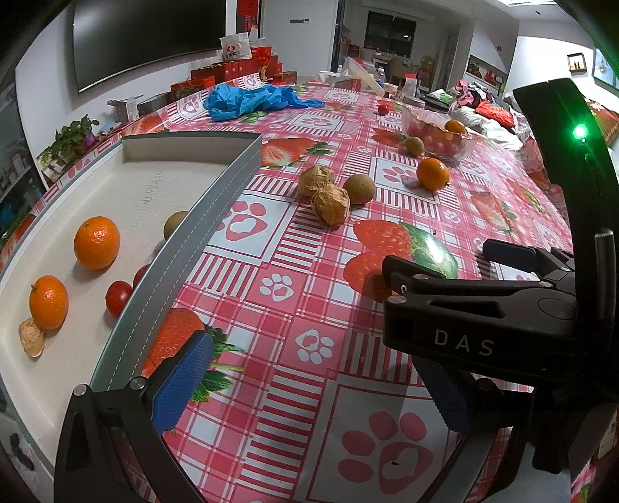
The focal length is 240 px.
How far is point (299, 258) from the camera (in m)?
0.150
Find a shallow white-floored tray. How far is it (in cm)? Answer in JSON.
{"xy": [138, 194], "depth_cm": 17.7}
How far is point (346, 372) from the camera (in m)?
0.109
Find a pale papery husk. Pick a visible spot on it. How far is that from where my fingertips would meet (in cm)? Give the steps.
Where the fingertips would meet: pixel (311, 327), depth ≈ 13.1 cm
Pale papery husk: pixel (332, 201), depth ≈ 15.4 cm
Ahead = object depth - fingertip depth = 15.4 - 13.1 = 2.3 cm
Right of the fingertips ≈ 1.3 cm
Down from the fingertips ≈ -7.7 cm
Straight-line distance = √(ahead² + right² + down²) = √(2.3² + 1.3² + (-7.7)²) = 8.1 cm
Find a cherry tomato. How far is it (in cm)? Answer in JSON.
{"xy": [119, 292], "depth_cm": 9.9}
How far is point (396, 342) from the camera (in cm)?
7.9
